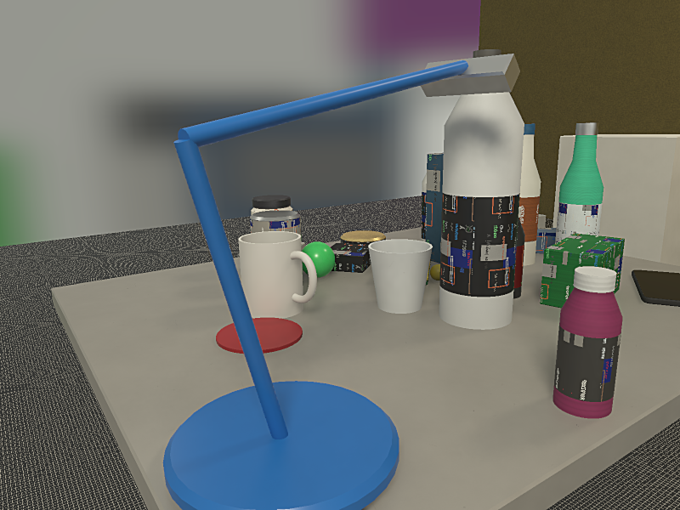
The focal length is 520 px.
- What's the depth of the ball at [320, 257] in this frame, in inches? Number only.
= 31.4
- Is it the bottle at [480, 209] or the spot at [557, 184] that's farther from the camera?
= spot at [557, 184]
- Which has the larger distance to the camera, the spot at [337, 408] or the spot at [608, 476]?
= spot at [608, 476]
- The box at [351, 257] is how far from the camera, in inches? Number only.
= 33.4
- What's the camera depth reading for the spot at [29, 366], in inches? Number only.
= 81.1
